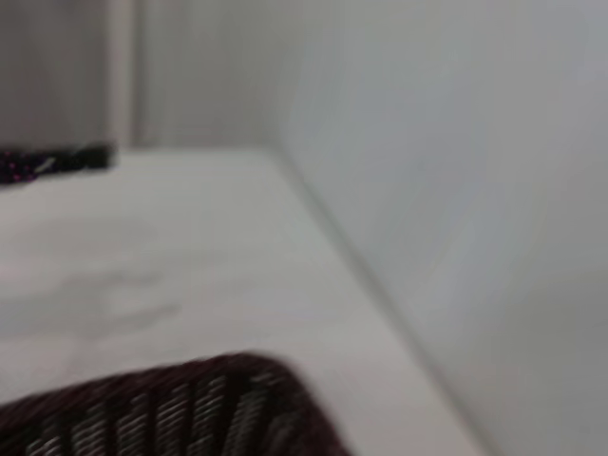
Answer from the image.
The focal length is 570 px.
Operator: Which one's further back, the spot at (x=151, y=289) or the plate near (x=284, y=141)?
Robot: I don't see a plate.
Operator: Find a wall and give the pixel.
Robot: (x=456, y=190)
